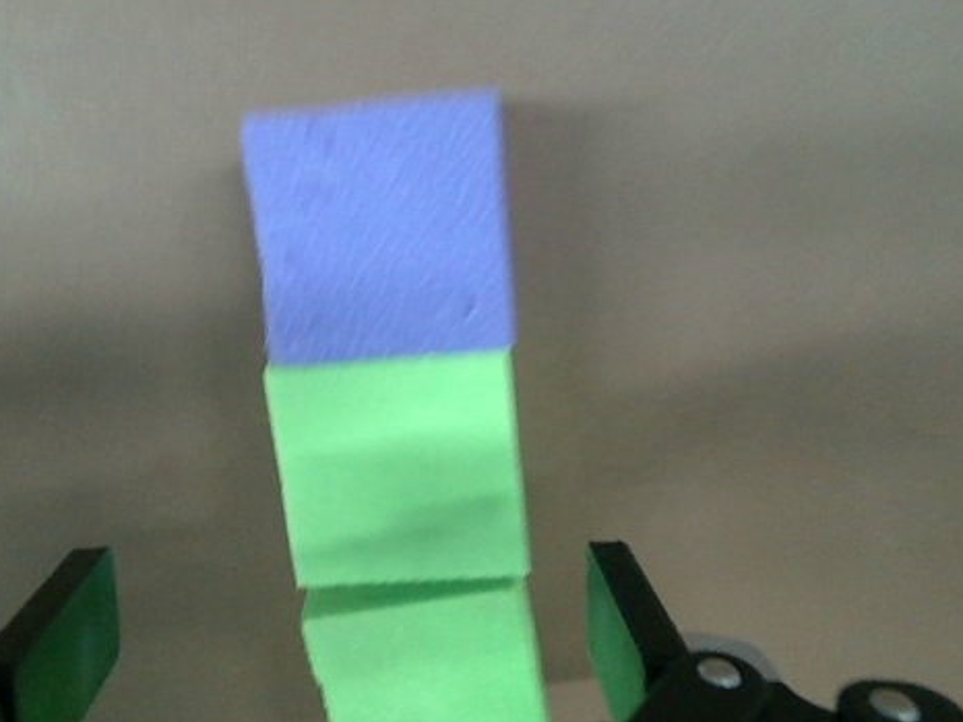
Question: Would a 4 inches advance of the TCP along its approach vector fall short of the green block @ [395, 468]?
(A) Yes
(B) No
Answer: (B) No

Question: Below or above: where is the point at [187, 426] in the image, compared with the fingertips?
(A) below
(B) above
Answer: (B) above

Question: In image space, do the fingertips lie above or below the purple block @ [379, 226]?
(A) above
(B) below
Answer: (B) below

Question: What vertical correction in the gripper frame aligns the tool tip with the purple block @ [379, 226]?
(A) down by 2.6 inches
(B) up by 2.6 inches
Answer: (B) up by 2.6 inches

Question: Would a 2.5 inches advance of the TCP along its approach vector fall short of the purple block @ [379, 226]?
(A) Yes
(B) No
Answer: (B) No

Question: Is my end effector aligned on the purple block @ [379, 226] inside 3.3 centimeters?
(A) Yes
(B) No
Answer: (B) No

